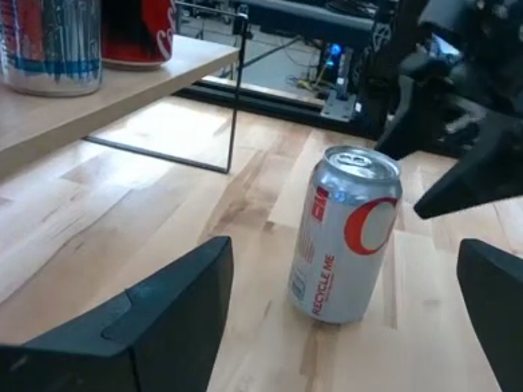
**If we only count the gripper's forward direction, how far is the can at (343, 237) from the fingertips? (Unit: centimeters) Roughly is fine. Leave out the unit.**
16

